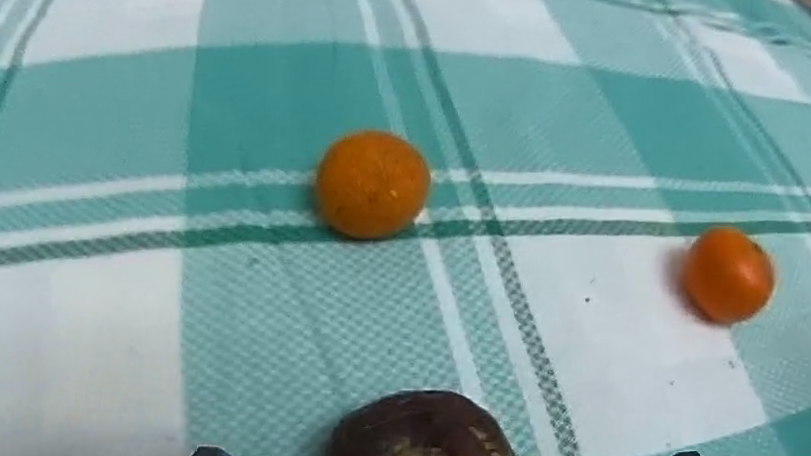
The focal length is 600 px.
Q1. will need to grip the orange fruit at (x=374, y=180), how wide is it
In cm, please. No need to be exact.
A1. 3

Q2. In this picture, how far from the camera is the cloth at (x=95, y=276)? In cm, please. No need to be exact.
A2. 14

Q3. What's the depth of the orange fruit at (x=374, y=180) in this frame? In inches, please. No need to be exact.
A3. 6

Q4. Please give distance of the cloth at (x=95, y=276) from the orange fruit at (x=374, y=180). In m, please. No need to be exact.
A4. 0.08

